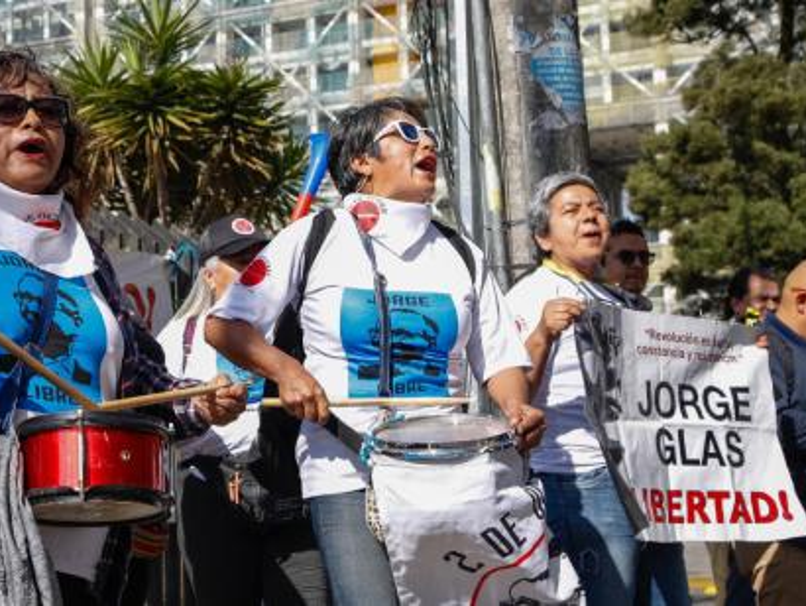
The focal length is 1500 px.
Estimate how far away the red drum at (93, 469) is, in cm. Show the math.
Endpoints: (23, 468), (170, 468)
Physical size ≈ 28.9 cm
Size in pixels = 170 - 23 = 147 px
Depth = focal length × physical size / size in pixels = 1500 × 28.9 / 147 = 294.9 cm
